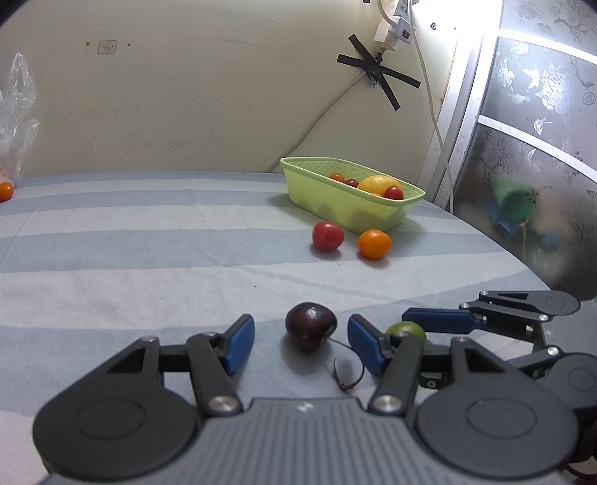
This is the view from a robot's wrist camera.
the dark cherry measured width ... 26 mm
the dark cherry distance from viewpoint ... 147 mm
